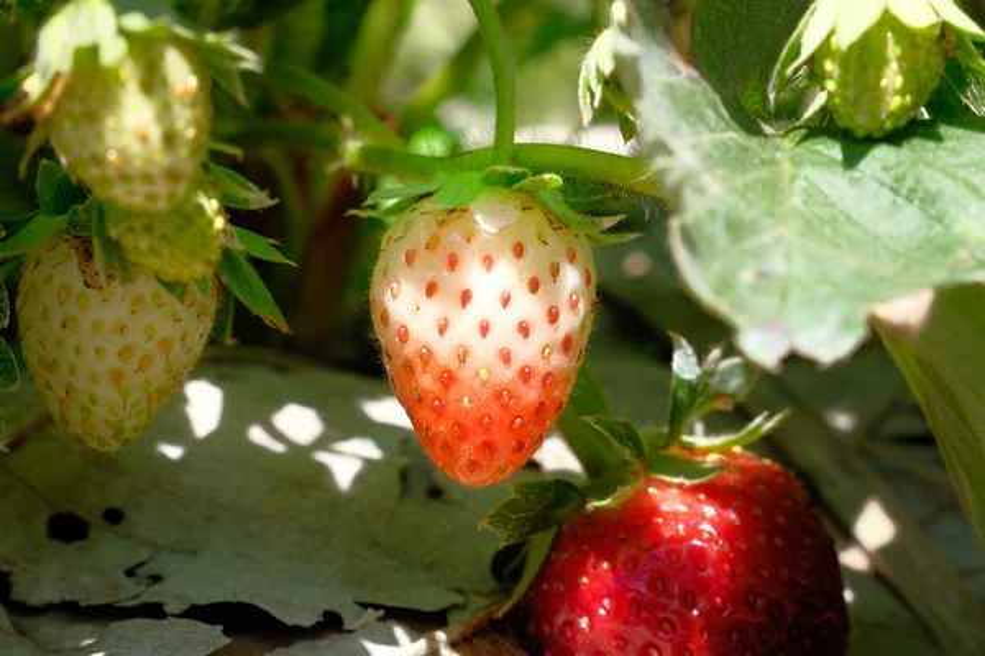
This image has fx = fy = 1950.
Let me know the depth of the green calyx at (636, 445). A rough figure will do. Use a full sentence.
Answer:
The z-distance from the camera to the green calyx at (636, 445) is 24 cm.
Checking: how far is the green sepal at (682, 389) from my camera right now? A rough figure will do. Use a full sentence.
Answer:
From the viewpoint of this photo, the green sepal at (682, 389) is 24 cm away.
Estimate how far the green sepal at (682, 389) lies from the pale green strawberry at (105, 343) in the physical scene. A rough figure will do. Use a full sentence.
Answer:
The Euclidean distance from the pale green strawberry at (105, 343) to the green sepal at (682, 389) measures 7 cm.
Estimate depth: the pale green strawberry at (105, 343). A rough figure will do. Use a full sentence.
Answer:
Measured from the camera, the pale green strawberry at (105, 343) is 22 cm away.
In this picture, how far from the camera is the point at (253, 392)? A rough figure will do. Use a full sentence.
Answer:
Relative to the camera, the point at (253, 392) sits at a depth of 27 cm.
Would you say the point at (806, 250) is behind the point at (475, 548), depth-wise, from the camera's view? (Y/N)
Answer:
N
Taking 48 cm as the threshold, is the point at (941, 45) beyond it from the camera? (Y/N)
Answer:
N
